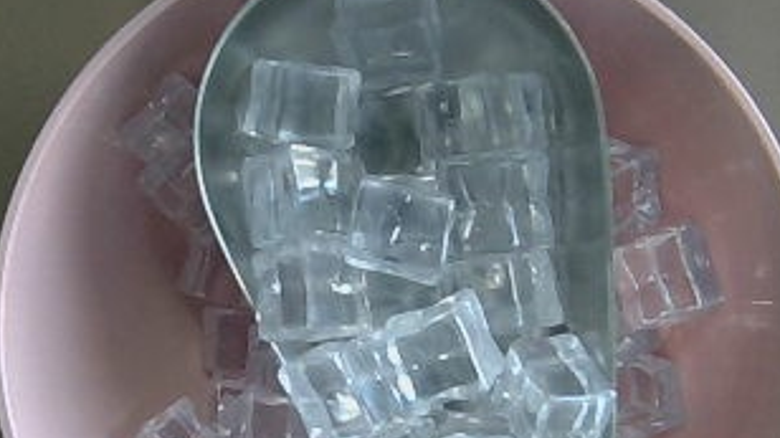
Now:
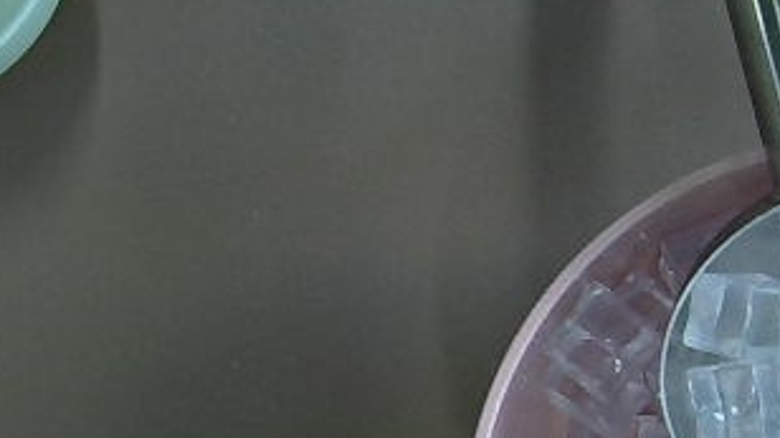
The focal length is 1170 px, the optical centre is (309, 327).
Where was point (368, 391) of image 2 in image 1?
hidden
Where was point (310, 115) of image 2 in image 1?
out of view
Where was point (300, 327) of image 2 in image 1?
out of view
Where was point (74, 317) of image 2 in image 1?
out of view
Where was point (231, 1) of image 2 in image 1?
out of view
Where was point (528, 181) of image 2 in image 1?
hidden
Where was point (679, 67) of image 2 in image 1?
out of view
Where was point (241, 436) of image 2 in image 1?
out of view
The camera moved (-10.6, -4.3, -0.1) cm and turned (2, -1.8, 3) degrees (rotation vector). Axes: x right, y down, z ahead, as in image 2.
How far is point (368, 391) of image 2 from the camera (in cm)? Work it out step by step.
Same point in image 1: hidden, so can't triangulate
Estimated depth ~ 39.2 cm
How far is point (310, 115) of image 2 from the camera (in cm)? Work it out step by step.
Same point in image 1: out of view, so can't triangulate
Estimated depth ~ 40.2 cm
